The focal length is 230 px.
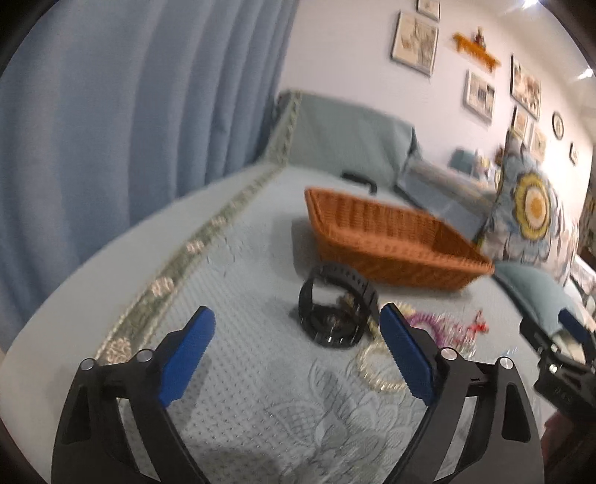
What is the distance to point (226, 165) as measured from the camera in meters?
0.821

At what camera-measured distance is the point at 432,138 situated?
1.206 metres

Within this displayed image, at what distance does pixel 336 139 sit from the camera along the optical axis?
111.8 cm

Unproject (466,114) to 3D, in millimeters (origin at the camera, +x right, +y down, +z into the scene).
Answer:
(1178, -920, 1074)

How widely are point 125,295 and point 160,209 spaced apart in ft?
1.156

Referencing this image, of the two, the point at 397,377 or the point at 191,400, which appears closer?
the point at 191,400

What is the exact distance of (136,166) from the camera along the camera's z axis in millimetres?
348

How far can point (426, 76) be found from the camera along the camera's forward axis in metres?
1.010

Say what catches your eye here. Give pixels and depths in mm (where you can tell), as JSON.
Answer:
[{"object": "black watch", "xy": [335, 317], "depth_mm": 195}, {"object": "pale bead bracelet", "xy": [374, 372]}]

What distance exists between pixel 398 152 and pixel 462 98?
770 mm

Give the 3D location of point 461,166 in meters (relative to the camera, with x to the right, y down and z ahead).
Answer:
(1.073, -0.520, 1.152)

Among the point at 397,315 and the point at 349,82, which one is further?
the point at 349,82

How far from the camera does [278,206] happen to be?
457 mm

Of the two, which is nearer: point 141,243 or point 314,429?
point 314,429

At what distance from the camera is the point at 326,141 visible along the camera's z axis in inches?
44.18

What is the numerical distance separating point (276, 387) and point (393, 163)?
126.3cm

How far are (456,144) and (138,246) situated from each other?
176.4cm

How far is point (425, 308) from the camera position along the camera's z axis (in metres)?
0.242
